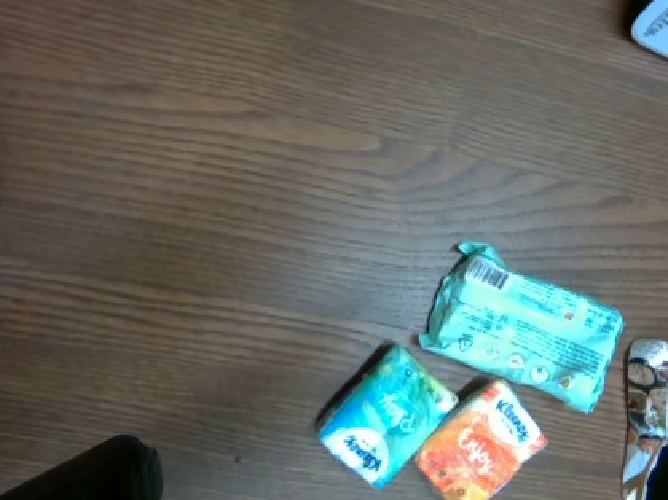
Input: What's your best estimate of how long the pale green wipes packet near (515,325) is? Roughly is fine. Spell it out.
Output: Five inches
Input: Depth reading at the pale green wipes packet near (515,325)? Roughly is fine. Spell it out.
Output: Thirteen inches
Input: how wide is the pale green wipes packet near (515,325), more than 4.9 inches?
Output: No
